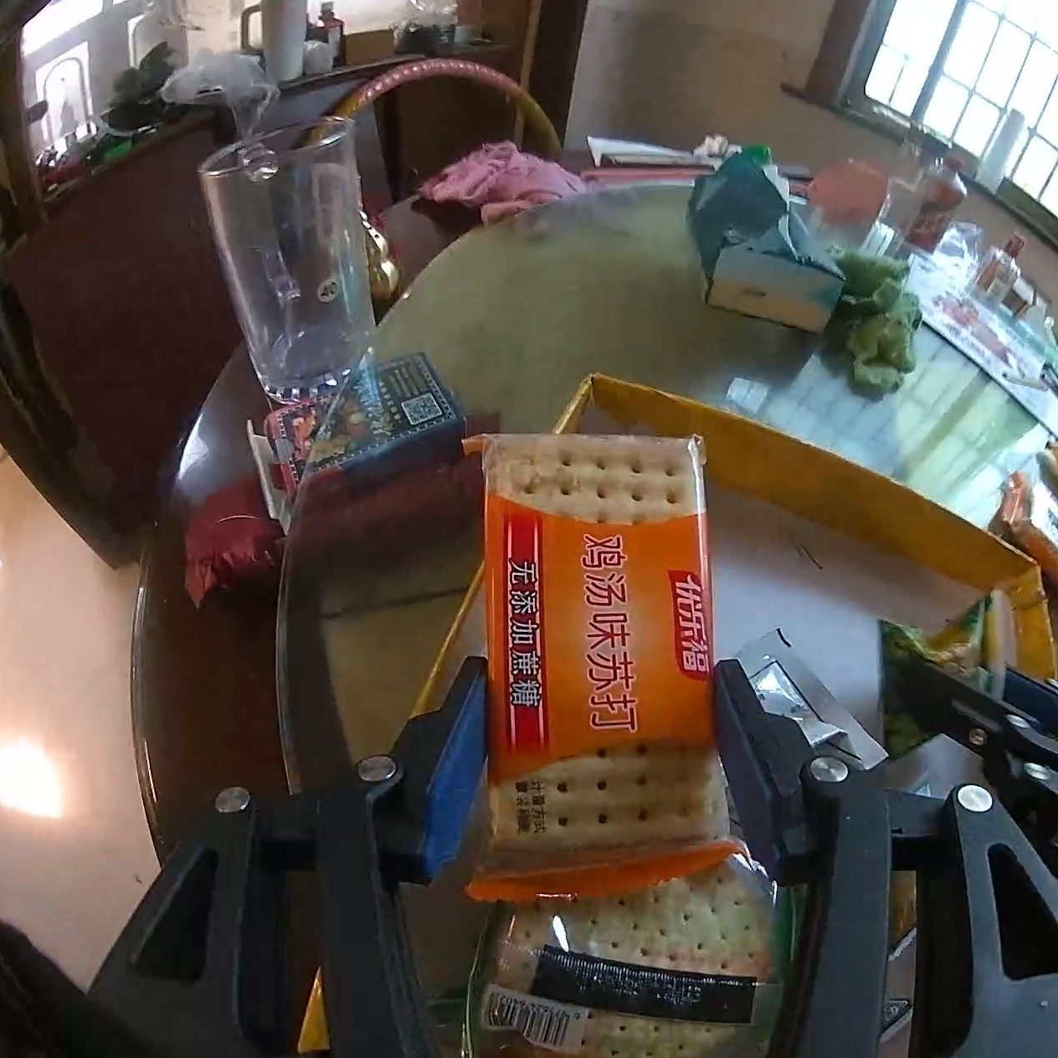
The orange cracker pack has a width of 50 mm.
